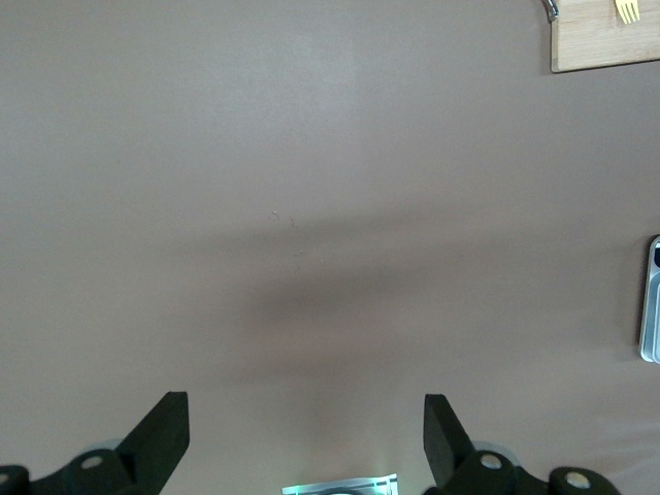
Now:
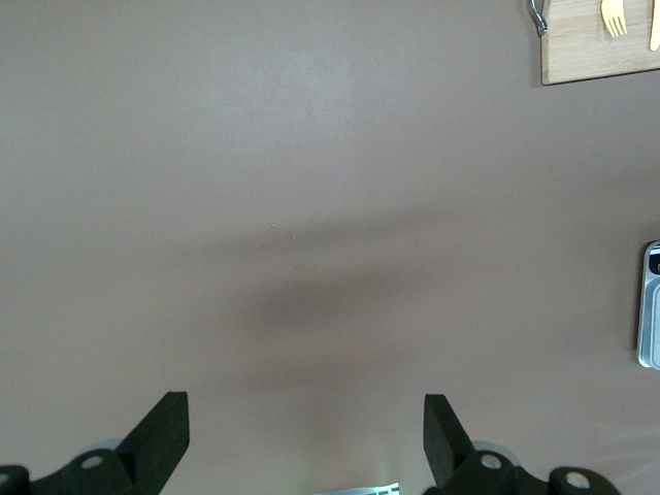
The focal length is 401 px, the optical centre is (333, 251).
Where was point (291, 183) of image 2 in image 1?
[294, 169]
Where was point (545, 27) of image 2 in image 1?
[555, 12]
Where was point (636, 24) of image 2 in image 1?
[650, 10]
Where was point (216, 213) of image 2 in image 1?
[216, 199]
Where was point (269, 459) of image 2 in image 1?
[268, 449]
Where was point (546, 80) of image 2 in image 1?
[555, 68]
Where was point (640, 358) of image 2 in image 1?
[643, 352]
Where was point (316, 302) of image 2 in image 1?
[317, 291]
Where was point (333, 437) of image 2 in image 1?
[332, 428]
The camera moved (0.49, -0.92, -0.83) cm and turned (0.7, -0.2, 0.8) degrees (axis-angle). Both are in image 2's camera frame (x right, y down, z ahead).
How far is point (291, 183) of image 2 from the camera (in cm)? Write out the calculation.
Match in image 1: (294, 169)
Lens distortion: small
Corrected for the turn = (294, 169) rotated by (-0.7, 0.2, -0.8) degrees = (294, 175)
Parallax in y = 175 - 183 = -8 px, too small to triangulate
Depth by eye ≈ 53.3 cm
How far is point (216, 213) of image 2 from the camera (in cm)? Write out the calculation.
Match in image 1: (216, 199)
Lens distortion: small
Corrected for the turn = (216, 199) rotated by (-0.7, 0.2, -0.8) degrees = (217, 206)
Parallax in y = 206 - 213 = -7 px, too small to triangulate
Depth by eye ≈ 53.9 cm
